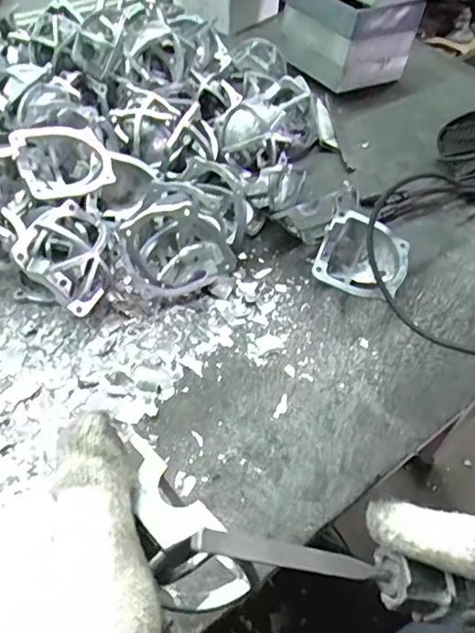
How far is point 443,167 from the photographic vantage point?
642 millimetres

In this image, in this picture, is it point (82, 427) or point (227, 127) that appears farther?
point (227, 127)

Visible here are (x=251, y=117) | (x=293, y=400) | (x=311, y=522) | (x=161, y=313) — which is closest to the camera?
(x=311, y=522)

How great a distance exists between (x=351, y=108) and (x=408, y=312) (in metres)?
0.379

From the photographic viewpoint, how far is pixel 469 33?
79.91 inches

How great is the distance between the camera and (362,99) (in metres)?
0.752

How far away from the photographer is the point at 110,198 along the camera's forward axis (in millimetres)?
555

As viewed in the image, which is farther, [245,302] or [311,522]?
[245,302]

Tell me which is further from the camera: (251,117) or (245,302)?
(251,117)

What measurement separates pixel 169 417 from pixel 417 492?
94.4cm

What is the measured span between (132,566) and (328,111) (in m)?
0.664

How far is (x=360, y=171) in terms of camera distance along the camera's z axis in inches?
25.03

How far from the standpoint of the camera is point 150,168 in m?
0.535

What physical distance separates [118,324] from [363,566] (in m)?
0.298

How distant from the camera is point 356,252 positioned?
1.675 feet

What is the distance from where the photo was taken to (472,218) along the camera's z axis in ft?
1.933

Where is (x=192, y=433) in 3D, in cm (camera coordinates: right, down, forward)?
(-3.4, 8.8, 39.8)

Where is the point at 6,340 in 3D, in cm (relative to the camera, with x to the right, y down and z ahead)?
(-19.4, 2.0, 44.5)

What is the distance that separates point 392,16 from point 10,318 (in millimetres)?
633

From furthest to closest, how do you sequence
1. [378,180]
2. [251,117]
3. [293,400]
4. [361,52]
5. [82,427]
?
1. [361,52]
2. [378,180]
3. [251,117]
4. [293,400]
5. [82,427]

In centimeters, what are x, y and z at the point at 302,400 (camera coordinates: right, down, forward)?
(5.2, 6.7, 42.2)

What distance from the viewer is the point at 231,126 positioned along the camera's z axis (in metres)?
0.578

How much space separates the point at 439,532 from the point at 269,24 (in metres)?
0.930
